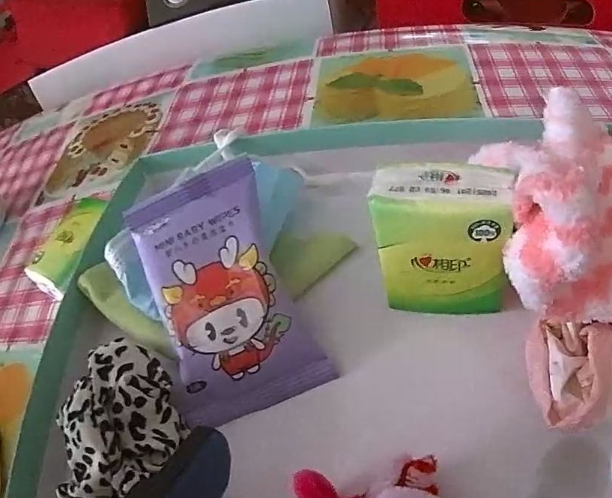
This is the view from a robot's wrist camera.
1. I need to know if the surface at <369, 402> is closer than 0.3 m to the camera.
yes
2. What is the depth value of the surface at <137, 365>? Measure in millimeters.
about 177 mm
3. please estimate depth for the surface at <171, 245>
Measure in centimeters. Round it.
about 19 cm
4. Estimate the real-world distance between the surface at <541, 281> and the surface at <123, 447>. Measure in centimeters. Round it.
about 15 cm
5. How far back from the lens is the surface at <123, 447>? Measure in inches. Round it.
about 6 in
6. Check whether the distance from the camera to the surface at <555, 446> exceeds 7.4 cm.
yes
